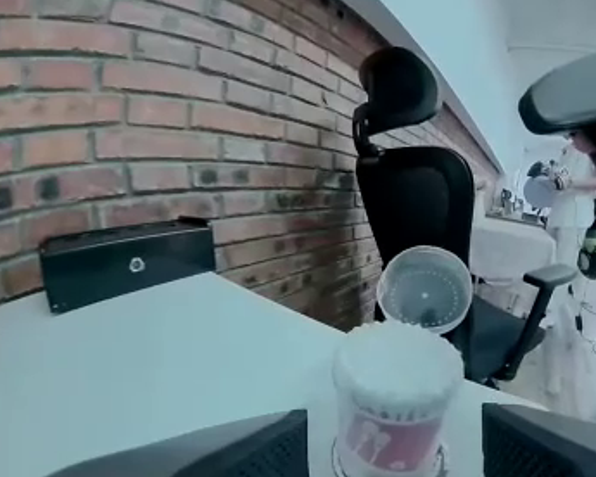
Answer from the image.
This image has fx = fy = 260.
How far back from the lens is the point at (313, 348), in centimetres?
22.5
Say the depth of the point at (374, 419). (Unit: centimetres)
8.2
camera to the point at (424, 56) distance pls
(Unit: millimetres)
834
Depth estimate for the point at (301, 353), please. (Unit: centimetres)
21.9
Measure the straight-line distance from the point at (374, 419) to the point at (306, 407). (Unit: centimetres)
9.2
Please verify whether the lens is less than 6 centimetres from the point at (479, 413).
No
